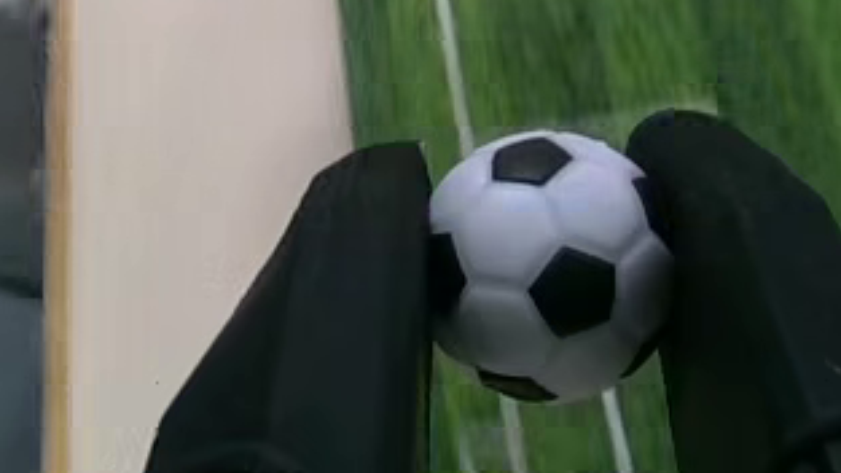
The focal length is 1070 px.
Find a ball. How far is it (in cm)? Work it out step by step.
Pixel: (546, 251)
Opposite edges: (550, 133), (550, 399)
Span in pixels = 399 - 133 = 266 px
Real span ≈ 2.2 cm
Depth = focal length × real span / span in pixels = 1070 × 2.2 / 266 = 8.8 cm
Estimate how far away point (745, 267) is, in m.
0.071
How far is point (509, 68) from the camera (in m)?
0.142
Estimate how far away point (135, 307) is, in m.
0.133
